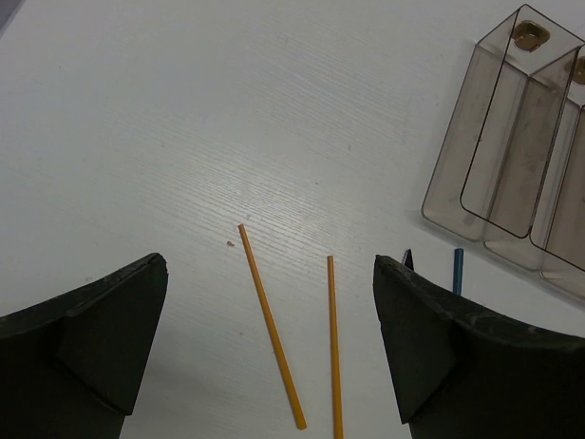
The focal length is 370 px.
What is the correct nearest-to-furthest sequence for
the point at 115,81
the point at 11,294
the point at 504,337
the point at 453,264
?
1. the point at 504,337
2. the point at 11,294
3. the point at 115,81
4. the point at 453,264

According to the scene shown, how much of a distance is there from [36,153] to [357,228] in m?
0.295

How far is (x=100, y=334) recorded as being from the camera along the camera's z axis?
95mm

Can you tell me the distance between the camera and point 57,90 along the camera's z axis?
31.9 centimetres

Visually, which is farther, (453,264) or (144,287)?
(453,264)

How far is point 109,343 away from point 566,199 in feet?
1.650

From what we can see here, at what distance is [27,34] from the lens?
32.0cm

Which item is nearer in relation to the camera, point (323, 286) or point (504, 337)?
point (504, 337)

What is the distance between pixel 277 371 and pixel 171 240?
0.488 ft

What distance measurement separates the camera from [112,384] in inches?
4.00

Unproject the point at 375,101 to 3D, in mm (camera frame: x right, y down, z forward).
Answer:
(87, -124, 393)

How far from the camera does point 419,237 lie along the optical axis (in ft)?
1.256

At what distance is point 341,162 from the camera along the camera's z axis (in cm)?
37.4

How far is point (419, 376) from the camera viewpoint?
0.327 feet

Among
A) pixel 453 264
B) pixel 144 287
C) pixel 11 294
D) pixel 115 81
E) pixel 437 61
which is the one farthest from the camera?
pixel 437 61

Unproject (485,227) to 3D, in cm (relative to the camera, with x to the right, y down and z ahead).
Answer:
(20.7, 0.9, 40.4)

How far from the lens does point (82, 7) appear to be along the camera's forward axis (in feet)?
1.097

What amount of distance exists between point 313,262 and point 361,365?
106 millimetres

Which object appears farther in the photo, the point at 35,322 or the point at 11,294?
the point at 11,294

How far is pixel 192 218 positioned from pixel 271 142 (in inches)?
4.10

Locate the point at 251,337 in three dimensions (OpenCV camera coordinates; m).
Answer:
(-0.037, 0.105, 0.328)

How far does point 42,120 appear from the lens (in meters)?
0.313

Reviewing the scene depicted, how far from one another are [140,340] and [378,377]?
286 millimetres
